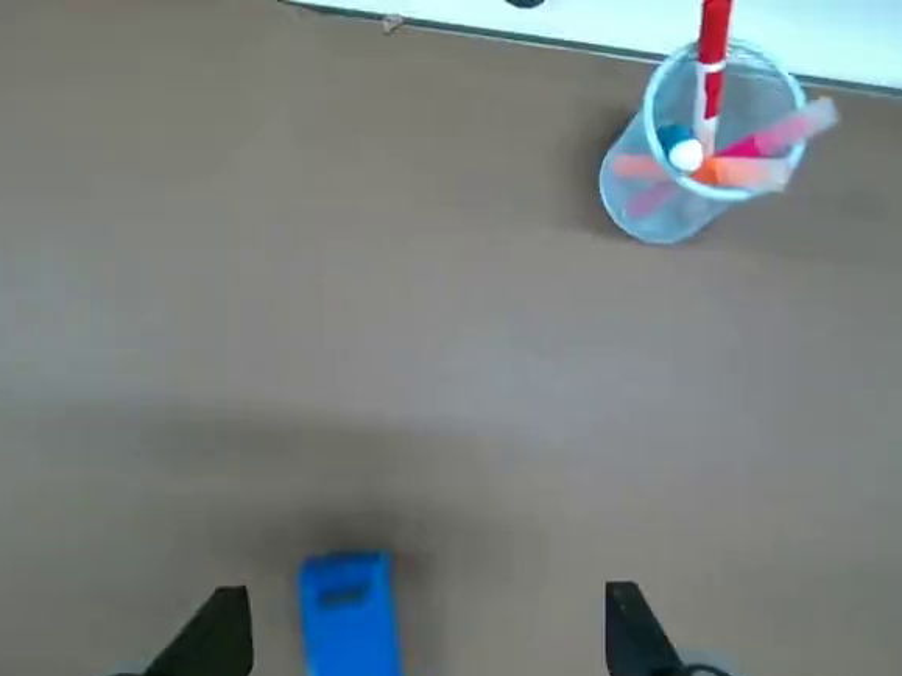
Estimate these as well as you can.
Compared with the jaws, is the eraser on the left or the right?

left

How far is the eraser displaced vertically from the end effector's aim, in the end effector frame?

12.5 centimetres down

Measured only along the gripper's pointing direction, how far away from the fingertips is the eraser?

about 18.3 centimetres

